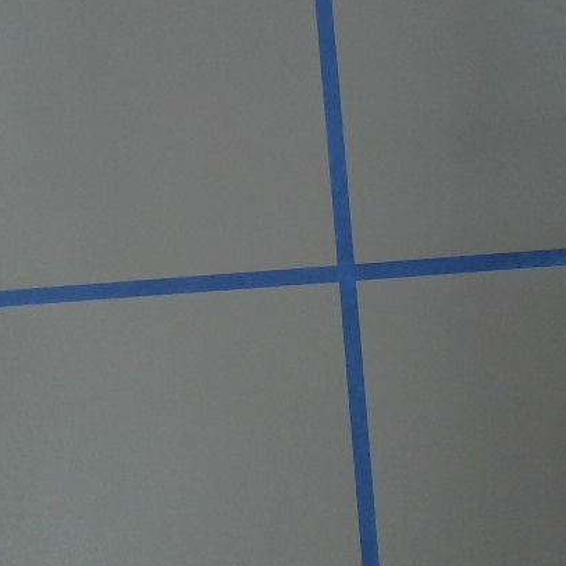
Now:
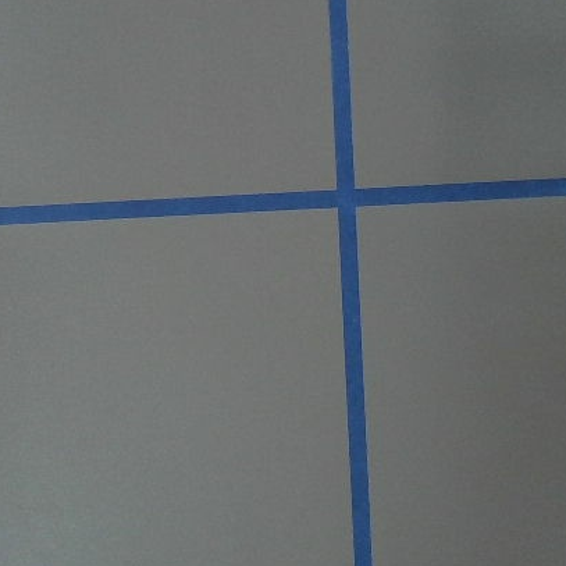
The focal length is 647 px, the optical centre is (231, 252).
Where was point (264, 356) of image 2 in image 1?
[273, 425]
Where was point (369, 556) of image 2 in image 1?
out of view
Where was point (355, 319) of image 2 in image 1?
[359, 388]
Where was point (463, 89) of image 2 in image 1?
[457, 166]
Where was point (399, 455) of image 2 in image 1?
[405, 519]
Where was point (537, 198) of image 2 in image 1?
[532, 268]
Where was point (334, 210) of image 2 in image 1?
[335, 285]
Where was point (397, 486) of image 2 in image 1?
[404, 549]
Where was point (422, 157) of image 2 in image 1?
[419, 232]
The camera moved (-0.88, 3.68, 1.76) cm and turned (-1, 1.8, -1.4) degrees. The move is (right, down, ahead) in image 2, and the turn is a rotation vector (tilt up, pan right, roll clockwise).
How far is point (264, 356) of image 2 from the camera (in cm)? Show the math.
Same point in image 1: (273, 425)
Lens distortion: small
Corrected for the turn = (273, 425) rotated by (1, -1.8, 1.4) degrees = (248, 413)
Shift in y = 413 - 356 = 57 px
Pixels from centre = 413 - 252 = 161 px
Depth = (focal length · move down - pixels from centre · move ahead) / shift = (647 · 3.68 - 161 · 1.76) / 57 = (2380.96 - 283.36) / 57 = 2097.6 / 57 = 36.8 cm
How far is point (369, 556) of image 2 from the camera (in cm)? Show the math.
Same point in image 1: out of view, so can't triangulate
Depth ≈ 36.2 cm
